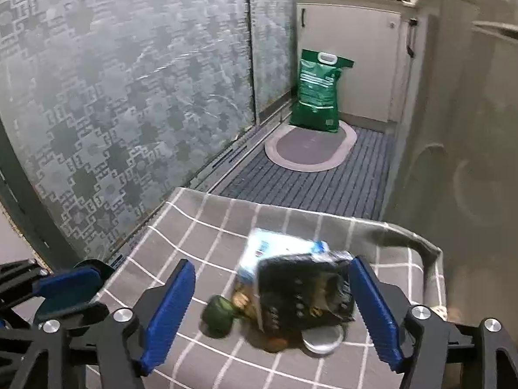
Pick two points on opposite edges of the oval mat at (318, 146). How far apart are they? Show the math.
Real size ≈ 44.2 cm
Edge pixels: (264, 150), (354, 145)
Size in the image = √((354 - 264)² + (150 - 145)²) = 90 px
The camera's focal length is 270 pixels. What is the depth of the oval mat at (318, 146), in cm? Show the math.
Distance = focal length · real size / size in the image = 270 · 44.2 / 90 = 132.6 cm
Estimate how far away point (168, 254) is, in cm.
24.7
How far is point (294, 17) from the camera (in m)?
1.265
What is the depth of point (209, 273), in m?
0.243
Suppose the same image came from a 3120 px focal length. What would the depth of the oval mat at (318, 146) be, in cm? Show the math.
Distance = focal length · real size / size in the image = 3120 · 44.2 / 90 = 1532.3 cm
